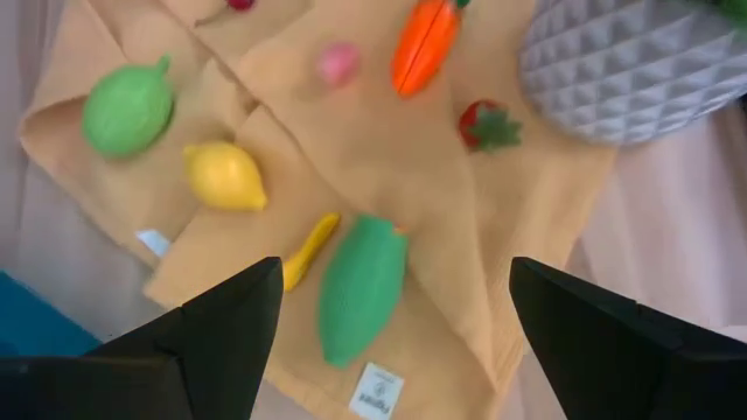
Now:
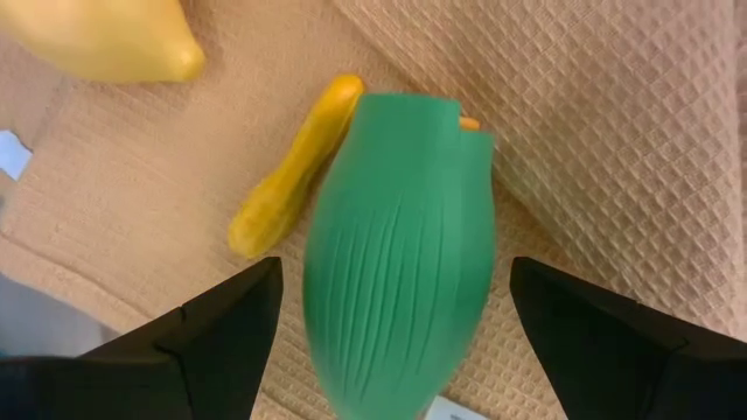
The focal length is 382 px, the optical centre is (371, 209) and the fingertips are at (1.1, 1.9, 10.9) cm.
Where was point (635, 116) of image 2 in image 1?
[442, 231]
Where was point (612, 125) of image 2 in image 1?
[435, 234]
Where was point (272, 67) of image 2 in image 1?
[295, 207]
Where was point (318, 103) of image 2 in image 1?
[319, 222]
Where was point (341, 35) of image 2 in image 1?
[328, 196]
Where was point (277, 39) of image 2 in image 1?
[299, 196]
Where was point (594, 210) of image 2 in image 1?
[431, 268]
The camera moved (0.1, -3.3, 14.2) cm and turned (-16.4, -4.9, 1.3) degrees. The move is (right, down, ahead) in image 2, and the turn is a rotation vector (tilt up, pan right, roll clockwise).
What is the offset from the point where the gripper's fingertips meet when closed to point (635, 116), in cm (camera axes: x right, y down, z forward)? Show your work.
Same point in image 1: (442, 231)
Lens distortion: small
With the camera's turn undone = (442, 231) rotated by (16.4, 4.9, -1.3) degrees = (478, 117)
Disparity in x = 478 − 635 = -157 px
Pixels from centre = 478 − 371 = 107 px
Depth = (focal length × move right − pixels from centre × move ahead) / disparity = (382 × 0.1 − 107 × 14.2) / (-157) = (38.2 − 1519.4) / (-157) = -1481.2 / (-157) = 9.4 cm
Right of the camera = (x − centre x) × depth / focal length = (635 − 371) × 9.4 / 382 = 6.5 cm
Down from the camera = (y − centre y) × depth / focal length = (116 − 209) × 9.4 / 382 = -2.3 cm
Offset = (right, down, depth) − fingertips = (6.5, -2.3, 9.4) − (1.1, 1.9, 10.9) = (5.4, -4.2, -1.5) cm
Between the fingers? no
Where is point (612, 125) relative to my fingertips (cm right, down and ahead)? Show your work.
Same point in image 1: (435, 234)
Lens distortion: small
With the camera's turn undone = (435, 234) rotated by (16.4, 4.9, -1.3) degrees = (471, 121)
Disparity in x = 471 − 612 = -141 px
Pixels from centre = 471 − 371 = 100 px
Depth = (focal length × move right − pixels from centre × move ahead) / disparity = (382 × 0.1 − 100 × 14.2) / (-141) = (38.2 − 1420) / (-141) = -1381.8 / (-141) = 9.8 cm
Right of the camera = (x − centre x) × depth / focal length = (612 − 371) × 9.8 / 382 = 6.2 cm
Down from the camera = (y − centre y) × depth / focal length = (125 − 209) × 9.8 / 382 = -2.2 cm
Offset = (right, down, depth) − fingertips = (6.2, -2.2, 9.8) − (1.1, 1.9, 10.9) = (5.1, -4.1, -1.1) cm
Between the fingers? no
